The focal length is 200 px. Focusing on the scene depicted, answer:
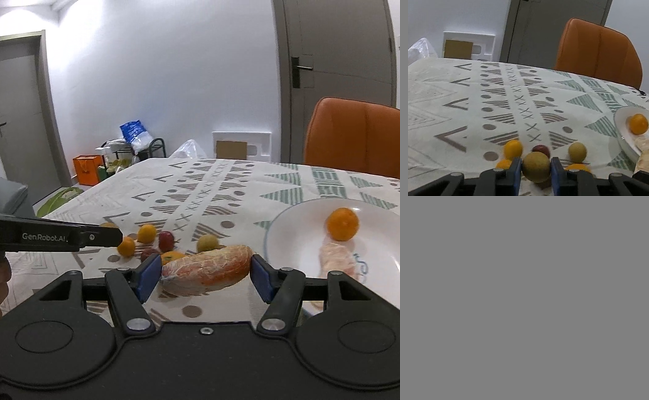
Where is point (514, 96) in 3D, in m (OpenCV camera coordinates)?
(-0.027, -0.003, 0.367)

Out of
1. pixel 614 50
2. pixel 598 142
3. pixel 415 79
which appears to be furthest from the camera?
pixel 614 50

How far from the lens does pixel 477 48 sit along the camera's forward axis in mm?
1614

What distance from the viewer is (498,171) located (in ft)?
0.333

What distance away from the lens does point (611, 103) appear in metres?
0.431

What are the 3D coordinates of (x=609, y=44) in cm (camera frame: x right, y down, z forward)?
(37.2, -25.6, 82.3)

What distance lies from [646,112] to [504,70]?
0.344 metres

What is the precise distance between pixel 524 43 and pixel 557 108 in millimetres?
1412

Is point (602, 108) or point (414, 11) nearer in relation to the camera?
point (602, 108)

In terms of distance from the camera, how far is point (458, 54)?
1.573 metres

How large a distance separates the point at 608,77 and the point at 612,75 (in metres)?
0.028

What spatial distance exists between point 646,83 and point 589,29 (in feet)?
2.204

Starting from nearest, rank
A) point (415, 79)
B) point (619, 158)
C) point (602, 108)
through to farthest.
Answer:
point (619, 158), point (415, 79), point (602, 108)

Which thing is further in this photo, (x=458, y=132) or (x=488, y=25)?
(x=488, y=25)

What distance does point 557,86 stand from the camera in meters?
0.440

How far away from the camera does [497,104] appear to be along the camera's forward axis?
328 mm

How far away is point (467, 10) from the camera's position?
1.462 meters

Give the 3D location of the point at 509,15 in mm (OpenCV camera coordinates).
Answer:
(-164, -702, 1537)

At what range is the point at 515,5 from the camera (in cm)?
149.9

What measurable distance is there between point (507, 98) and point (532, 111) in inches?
2.26

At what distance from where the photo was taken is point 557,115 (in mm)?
328

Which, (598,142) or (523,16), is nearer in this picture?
(598,142)

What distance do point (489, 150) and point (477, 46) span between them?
151.8 centimetres
